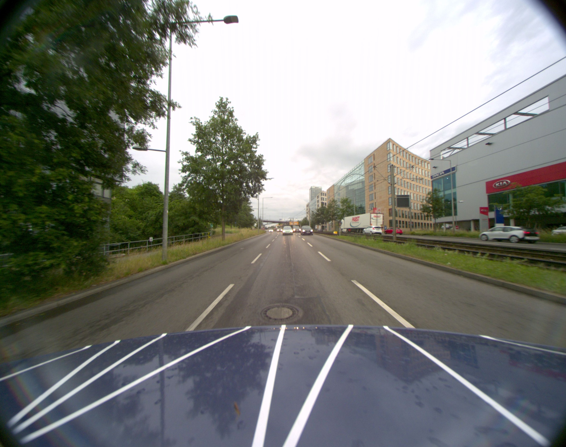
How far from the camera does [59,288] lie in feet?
18.1

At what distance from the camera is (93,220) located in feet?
16.2

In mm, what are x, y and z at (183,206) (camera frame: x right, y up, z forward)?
(-14527, 2756, 28781)

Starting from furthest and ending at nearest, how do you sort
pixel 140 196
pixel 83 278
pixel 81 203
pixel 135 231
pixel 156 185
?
1. pixel 156 185
2. pixel 140 196
3. pixel 135 231
4. pixel 83 278
5. pixel 81 203

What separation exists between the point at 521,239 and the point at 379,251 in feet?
57.2

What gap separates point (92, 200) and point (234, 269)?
4731 millimetres

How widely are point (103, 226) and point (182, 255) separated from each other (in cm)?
392

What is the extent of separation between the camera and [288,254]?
11.5 metres

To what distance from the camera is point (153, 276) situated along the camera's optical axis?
23.0ft

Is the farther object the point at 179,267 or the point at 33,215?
the point at 179,267

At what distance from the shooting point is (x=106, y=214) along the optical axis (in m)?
5.28

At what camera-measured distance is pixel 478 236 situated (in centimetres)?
2403

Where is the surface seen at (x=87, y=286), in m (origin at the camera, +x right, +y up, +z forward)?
(-4.96, -1.53, 5.01)

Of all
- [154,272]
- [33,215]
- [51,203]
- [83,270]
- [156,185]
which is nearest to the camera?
[33,215]

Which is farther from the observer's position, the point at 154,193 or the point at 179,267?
the point at 154,193

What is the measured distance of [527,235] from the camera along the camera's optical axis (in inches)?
677

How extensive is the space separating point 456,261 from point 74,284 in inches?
472

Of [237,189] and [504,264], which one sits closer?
[504,264]

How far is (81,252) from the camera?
484cm

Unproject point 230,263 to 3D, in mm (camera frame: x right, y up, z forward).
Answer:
(-2508, -1747, 9211)

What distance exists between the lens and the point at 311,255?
10.8 m

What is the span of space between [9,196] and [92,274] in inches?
98.0

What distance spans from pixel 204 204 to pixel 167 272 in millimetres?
12784
